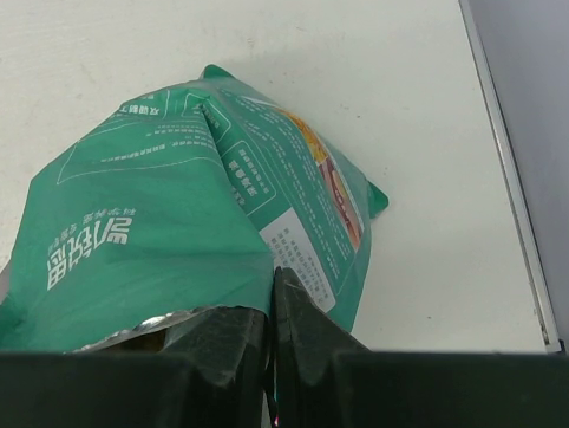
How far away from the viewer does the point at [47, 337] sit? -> 12.2 cm, roughly.
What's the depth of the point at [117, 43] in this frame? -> 46.7 cm.
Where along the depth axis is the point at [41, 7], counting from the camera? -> Close to 46.1 cm.
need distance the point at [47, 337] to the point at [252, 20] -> Close to 43.1 cm.
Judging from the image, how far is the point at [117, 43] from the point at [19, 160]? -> About 15.1 cm apart.
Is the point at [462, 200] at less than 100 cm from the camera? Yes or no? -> yes
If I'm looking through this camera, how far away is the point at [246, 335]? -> Close to 8.9 cm.
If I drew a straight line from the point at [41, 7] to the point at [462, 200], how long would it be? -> About 47.4 cm.
